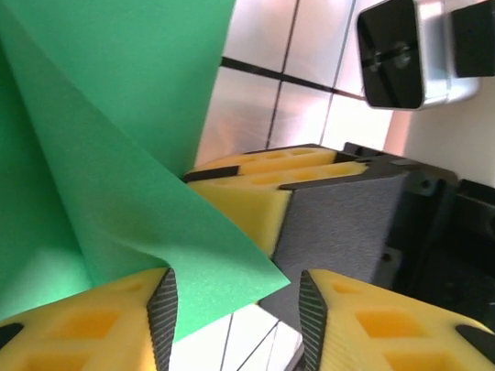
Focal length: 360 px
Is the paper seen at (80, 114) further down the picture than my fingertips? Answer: no
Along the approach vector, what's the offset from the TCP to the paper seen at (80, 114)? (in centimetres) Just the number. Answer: 0.5
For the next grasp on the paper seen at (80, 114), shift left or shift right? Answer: left
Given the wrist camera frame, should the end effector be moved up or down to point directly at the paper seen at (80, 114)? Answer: up
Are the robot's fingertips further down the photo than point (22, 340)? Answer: no
